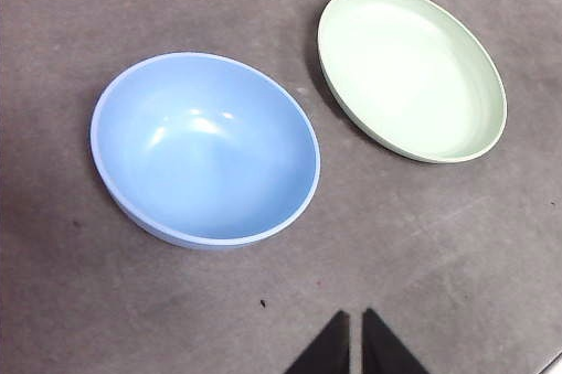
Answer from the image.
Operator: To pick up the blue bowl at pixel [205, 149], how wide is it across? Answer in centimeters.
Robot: 13.7
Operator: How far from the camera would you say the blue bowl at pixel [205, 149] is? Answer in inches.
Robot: 13.9
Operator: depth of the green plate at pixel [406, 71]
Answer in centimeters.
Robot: 49.1
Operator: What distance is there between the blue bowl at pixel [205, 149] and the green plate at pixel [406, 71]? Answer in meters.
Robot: 0.226
